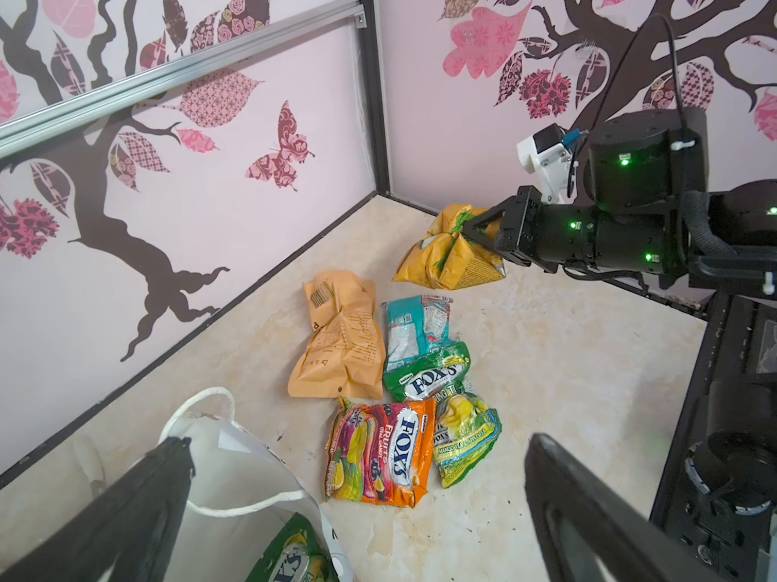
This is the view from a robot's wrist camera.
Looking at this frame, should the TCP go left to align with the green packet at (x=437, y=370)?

No

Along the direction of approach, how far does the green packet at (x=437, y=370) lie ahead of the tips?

32.3cm

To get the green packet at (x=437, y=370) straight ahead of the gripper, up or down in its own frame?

Down

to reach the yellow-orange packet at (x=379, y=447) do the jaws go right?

Yes

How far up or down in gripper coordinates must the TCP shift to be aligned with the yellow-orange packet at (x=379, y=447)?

32.0cm down

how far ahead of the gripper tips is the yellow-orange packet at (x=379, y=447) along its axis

23.9cm

